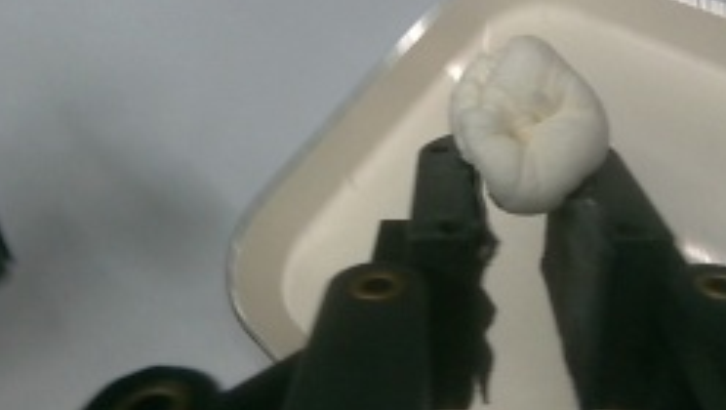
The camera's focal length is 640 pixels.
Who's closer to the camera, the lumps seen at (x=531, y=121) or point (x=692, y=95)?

The lumps seen at (x=531, y=121).

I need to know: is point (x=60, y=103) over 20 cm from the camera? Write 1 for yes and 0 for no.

1

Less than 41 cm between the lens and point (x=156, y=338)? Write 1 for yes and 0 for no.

1

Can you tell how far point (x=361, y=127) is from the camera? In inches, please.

8.1 in.

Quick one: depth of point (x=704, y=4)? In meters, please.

0.166 m.

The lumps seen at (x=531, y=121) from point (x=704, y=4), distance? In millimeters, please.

114 mm.

